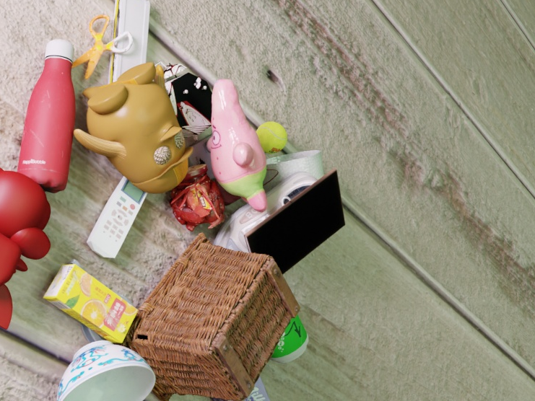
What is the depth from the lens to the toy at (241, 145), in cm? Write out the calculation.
Opposite edges: (229, 79), (258, 211)
Actual span parallel to the image plane ≈ 23.7 cm
Span in the image = sqrt((258 - 229)^2 + (211 - 79)^2) = 135 px
Focal length ≈ 660 px
Distance = focal length * actual span / span in the image = 660 * 23.7 / 135 = 115.9 cm
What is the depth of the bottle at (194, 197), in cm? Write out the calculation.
Opposite edges: (192, 166), (192, 230)
Actual span parallel to the image plane ≈ 11.2 cm
Span in the image = 230 - 166 = 64 px
Distance = focal length * actual span / span in the image = 660 * 11.2 / 64 = 115.5 cm
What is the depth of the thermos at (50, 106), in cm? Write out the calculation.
Opposite edges: (64, 39), (43, 189)
Actual span parallel to the image plane ≈ 23.0 cm
Span in the image = sqrt((64 - 43)^2 + (189 - 39)^2) = 151 px
Distance = focal length * actual span / span in the image = 660 * 23.0 / 151 = 100.5 cm
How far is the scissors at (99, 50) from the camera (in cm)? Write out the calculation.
Opposite edges: (84, 78), (131, 34)
Actual span parallel to the image plane ≈ 10.8 cm
Span in the image = sqrt((131 - 84)^2 + (78 - 34)^2) = 64 px
Distance = focal length * actual span / span in the image = 660 * 10.8 / 64 = 111.4 cm
